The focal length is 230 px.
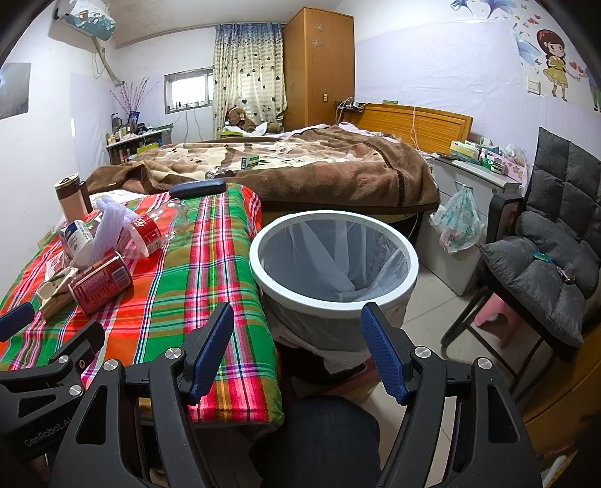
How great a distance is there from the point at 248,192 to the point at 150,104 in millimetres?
2604

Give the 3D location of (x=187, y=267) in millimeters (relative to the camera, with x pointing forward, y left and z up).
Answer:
(288, 144, -25)

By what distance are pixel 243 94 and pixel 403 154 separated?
222.2 cm

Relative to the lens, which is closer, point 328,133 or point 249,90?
point 328,133

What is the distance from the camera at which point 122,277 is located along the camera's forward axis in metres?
0.226

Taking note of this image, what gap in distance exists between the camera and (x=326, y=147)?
139.4cm

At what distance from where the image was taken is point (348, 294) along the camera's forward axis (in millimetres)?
447

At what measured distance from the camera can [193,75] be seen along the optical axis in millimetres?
2040

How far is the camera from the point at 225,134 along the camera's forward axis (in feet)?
7.601

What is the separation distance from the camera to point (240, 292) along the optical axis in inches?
9.79

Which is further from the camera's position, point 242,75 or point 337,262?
point 242,75

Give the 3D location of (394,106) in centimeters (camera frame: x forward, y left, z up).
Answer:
(140.6, -77.0, 109.4)

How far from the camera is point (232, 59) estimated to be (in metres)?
1.983

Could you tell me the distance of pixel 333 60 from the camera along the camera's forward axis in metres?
1.717

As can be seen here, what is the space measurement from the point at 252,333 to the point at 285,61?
3.015 m

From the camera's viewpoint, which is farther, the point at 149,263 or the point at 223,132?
the point at 223,132

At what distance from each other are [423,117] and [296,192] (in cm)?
114.9

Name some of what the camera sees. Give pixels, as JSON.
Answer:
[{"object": "bin", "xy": [333, 297]}]
